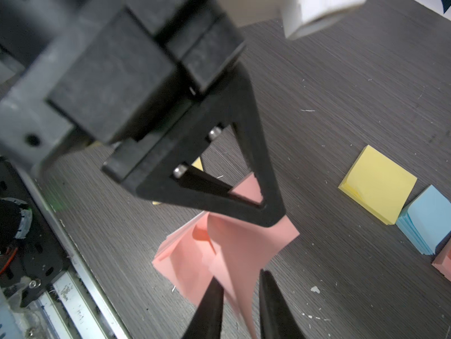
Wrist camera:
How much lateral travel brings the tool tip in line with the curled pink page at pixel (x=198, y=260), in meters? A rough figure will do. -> 0.03 meters left
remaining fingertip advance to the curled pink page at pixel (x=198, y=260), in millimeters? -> 14 millimeters
